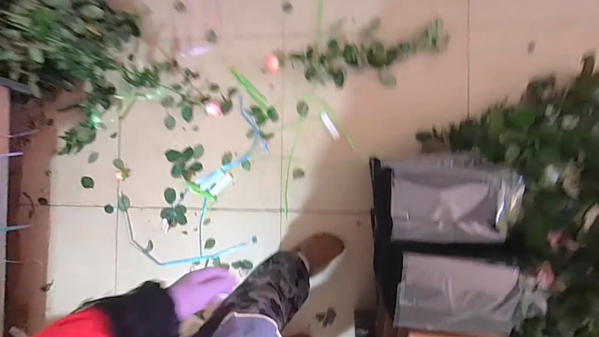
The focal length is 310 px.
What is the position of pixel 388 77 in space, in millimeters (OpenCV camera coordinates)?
(271, -279, 948)

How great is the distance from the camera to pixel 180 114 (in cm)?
105.6

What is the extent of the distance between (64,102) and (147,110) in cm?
29.8

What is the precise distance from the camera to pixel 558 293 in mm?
568

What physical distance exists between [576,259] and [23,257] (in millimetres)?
1564

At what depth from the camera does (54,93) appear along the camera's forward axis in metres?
1.086

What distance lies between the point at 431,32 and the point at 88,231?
4.284 feet

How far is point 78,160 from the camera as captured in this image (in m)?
1.099

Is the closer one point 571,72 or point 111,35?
point 571,72

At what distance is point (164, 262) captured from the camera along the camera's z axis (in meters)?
1.068

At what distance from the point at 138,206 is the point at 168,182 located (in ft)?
0.468

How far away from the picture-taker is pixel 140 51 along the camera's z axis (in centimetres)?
106.6

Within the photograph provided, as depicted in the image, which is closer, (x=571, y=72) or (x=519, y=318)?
(x=519, y=318)

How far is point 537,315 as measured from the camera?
579 millimetres

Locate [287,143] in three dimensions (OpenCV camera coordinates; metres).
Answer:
(-0.039, -0.080, 1.008)

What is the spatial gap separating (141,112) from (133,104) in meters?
0.038

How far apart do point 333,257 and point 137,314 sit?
27.99 inches

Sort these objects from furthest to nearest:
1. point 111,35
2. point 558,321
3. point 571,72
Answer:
point 111,35
point 571,72
point 558,321

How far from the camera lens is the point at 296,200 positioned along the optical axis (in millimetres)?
1018

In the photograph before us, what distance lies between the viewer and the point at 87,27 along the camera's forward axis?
94.9 cm

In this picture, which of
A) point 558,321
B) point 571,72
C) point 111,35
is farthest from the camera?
point 111,35

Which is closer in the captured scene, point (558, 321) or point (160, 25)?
point (558, 321)

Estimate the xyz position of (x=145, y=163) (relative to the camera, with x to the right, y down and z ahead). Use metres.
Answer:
(-0.540, -0.017, 1.083)
